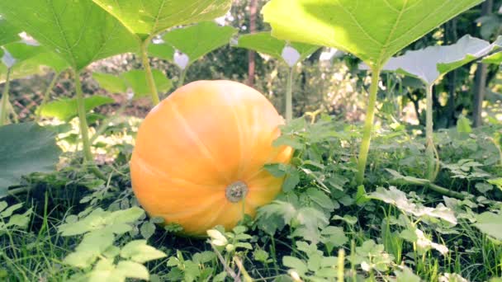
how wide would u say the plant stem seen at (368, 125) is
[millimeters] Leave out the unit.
15
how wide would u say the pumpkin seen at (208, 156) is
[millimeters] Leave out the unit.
280
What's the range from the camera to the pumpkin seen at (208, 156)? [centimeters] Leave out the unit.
111.4
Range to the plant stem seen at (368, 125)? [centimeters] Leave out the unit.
117.8
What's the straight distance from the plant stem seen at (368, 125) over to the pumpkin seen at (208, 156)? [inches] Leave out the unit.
11.5
